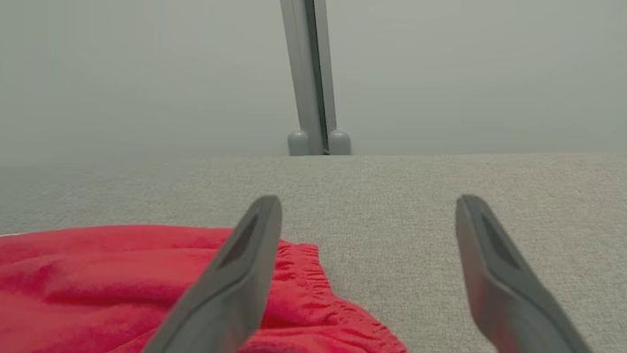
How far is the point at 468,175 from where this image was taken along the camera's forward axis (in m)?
0.396

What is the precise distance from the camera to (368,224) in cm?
34.0

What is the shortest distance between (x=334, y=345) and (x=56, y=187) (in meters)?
0.389

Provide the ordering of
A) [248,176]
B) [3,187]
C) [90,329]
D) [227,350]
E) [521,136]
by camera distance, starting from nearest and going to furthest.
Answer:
[227,350]
[90,329]
[248,176]
[3,187]
[521,136]

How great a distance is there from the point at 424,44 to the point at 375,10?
3.65 inches

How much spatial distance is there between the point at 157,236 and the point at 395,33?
504 millimetres

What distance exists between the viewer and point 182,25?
721 mm

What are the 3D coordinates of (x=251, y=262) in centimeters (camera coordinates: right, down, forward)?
(-1.2, 1.7, 8.6)

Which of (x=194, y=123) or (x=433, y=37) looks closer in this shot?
(x=433, y=37)

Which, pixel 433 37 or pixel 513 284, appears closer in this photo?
pixel 513 284

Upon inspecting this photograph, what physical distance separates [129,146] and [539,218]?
2.480 feet

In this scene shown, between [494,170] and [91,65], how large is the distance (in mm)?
699

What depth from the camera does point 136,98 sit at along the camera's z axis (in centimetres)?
80.5

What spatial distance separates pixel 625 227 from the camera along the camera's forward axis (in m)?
0.306

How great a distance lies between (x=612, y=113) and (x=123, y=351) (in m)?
0.761

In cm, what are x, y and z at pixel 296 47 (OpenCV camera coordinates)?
(-2.7, -21.1, 71.5)

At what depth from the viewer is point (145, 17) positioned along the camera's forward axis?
723 millimetres

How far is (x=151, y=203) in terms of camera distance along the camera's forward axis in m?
0.401

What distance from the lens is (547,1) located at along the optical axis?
600 millimetres

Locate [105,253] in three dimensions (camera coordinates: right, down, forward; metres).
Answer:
(-0.132, 0.049, 0.294)

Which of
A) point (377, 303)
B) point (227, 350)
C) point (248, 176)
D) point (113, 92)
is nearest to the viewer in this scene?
point (227, 350)

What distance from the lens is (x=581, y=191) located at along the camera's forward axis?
0.355m

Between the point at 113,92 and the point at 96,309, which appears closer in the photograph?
the point at 96,309
